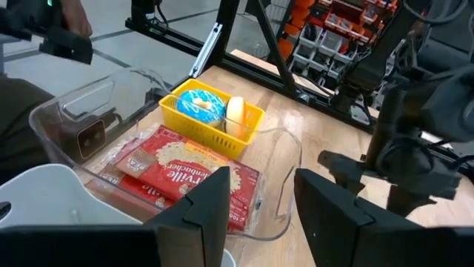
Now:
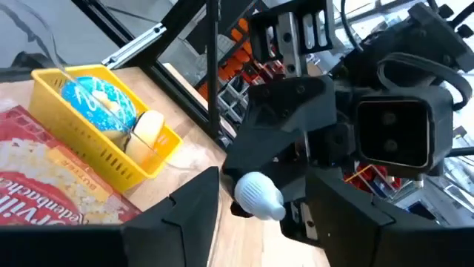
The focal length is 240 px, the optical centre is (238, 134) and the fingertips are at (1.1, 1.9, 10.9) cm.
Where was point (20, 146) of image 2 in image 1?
[171, 146]
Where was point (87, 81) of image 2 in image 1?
[186, 94]
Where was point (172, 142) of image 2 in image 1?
[256, 115]
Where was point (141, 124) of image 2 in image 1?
[229, 110]
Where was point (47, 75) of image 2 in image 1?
[165, 101]
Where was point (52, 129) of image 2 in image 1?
[181, 132]
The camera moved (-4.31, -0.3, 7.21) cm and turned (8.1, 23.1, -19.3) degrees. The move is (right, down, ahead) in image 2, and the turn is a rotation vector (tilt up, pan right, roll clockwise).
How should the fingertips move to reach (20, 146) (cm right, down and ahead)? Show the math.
In image 1: (171, 146)
Lens distortion: small, but there's too little parallax to triangulate reliably
Depth ≈ 17.9 cm
Right of the camera ≈ -16.5 cm
Down from the camera ≈ 0.9 cm
From the fingertips = (right, down, depth) − fingertips = (-16.5, 0.9, 17.9) − (1.1, 1.9, 10.9) = (-17.6, -1.0, 7.0) cm
Between the fingers? no
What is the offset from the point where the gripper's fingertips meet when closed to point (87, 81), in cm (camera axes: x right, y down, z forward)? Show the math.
In image 1: (186, 94)
Lens distortion: small
Corrected for the turn = (186, 94) rotated by (-8.1, -23.1, 19.3) degrees = (87, 89)
Disparity in y = 89 − 81 = 8 px, too small to triangulate
Depth ≈ 26.7 cm
Right of the camera ≈ -17.0 cm
Down from the camera ≈ -6.0 cm
From the fingertips = (right, down, depth) − fingertips = (-17.0, -6.0, 26.7) − (1.1, 1.9, 10.9) = (-18.1, -7.9, 15.8) cm
Between the fingers? no
